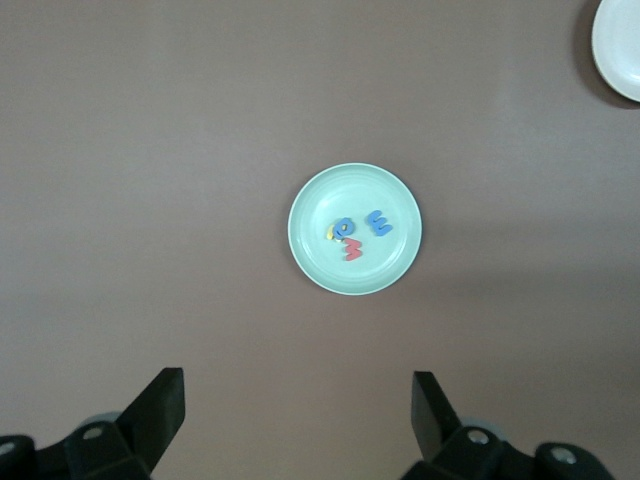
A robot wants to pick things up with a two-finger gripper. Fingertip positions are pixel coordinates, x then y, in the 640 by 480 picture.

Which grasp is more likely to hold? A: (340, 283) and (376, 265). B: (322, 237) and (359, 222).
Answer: B

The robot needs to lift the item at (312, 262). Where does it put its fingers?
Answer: [[324, 243], [360, 225]]

